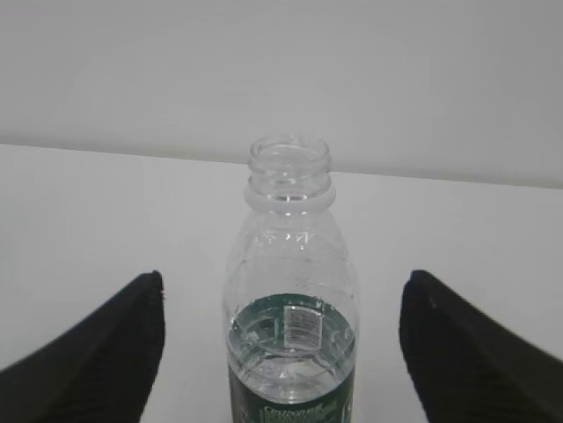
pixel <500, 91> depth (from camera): 42.6 cm
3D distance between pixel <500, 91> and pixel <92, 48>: 43.3 cm
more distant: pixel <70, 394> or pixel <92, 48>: pixel <92, 48>
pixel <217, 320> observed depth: 29.8 cm
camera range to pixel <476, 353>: 8.0 cm
